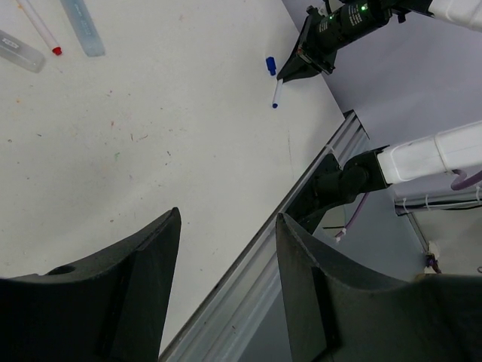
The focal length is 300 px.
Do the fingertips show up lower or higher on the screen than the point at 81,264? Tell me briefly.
The fingertips are higher in the photo.
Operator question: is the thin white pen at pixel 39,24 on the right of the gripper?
no
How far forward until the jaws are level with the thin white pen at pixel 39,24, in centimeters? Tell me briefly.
Roughly 25.8 cm.
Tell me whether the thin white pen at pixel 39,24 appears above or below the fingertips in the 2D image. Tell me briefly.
In the 2D image, the thin white pen at pixel 39,24 is above the fingertips.
